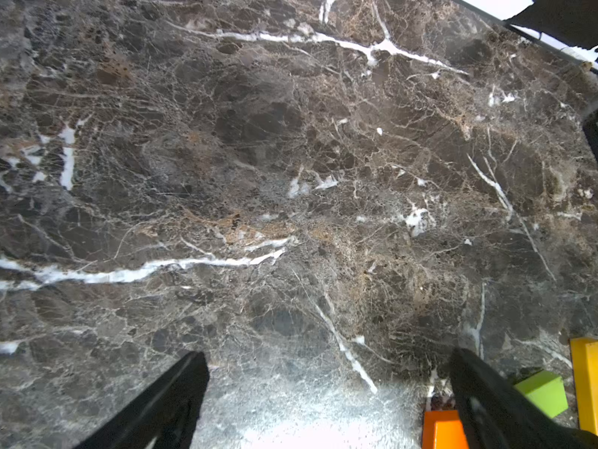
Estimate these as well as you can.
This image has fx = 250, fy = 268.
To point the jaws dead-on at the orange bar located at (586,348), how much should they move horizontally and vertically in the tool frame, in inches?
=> Shift 10.9 inches to the right and 5.8 inches down.
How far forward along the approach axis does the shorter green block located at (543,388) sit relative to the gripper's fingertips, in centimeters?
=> 8.2 centimeters ahead.
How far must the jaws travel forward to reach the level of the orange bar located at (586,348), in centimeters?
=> 11.5 centimeters forward.
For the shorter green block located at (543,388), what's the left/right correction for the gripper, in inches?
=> 8.2 inches to the right, more or less.
